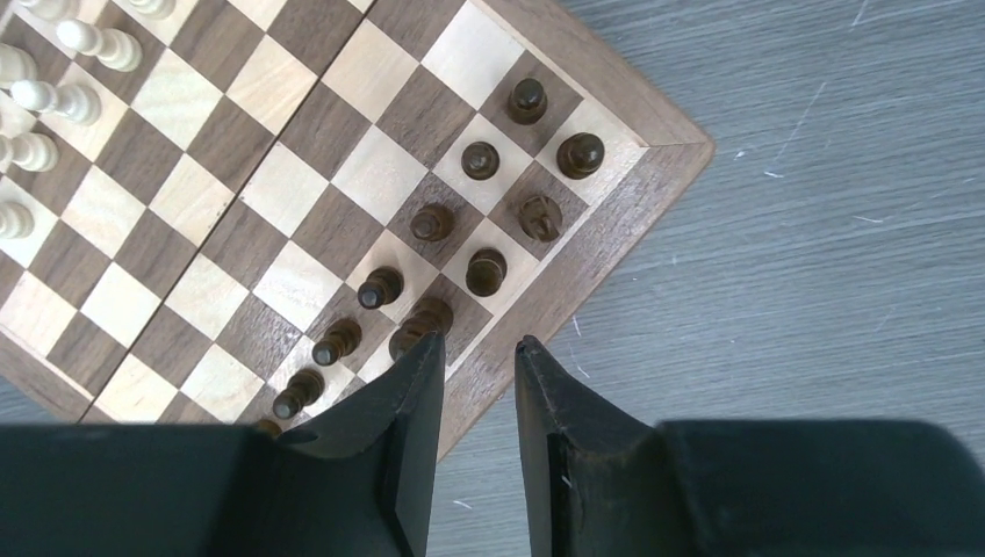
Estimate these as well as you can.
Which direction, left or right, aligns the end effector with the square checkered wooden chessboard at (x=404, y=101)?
left

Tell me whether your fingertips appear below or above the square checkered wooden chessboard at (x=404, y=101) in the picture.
below

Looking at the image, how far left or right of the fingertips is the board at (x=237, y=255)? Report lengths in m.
left: 0.105 metres

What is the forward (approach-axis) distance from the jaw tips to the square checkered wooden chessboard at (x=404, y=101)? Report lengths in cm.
approx. 10.6 centimetres

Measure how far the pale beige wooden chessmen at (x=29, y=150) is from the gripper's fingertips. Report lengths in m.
approx. 0.209 metres

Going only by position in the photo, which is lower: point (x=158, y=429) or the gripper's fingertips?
point (x=158, y=429)

